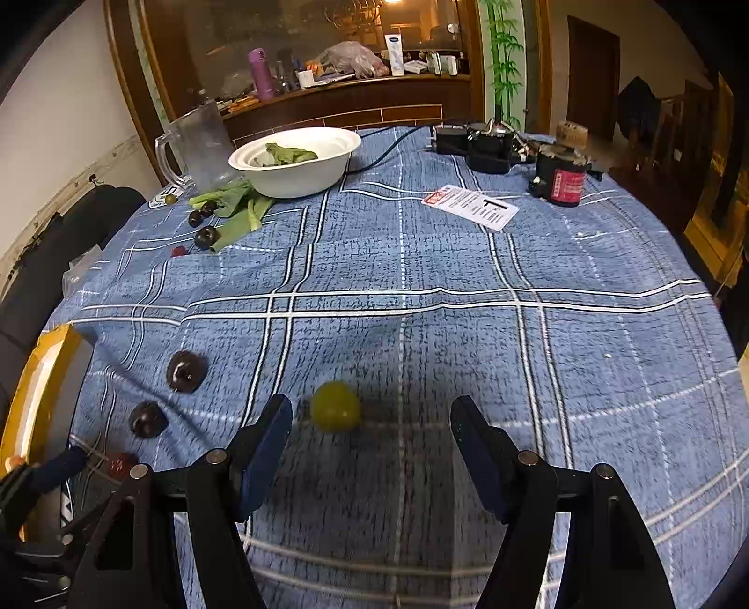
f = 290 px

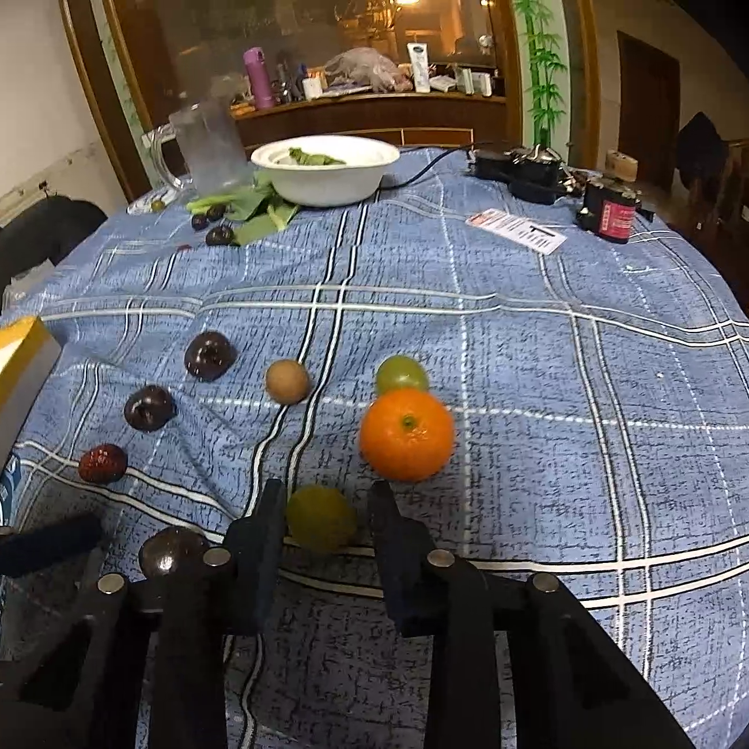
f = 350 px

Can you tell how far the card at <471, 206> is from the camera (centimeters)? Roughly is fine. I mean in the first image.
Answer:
24
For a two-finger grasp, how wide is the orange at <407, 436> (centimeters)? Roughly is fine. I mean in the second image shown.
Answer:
3
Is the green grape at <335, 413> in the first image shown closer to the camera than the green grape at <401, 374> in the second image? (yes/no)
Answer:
Yes
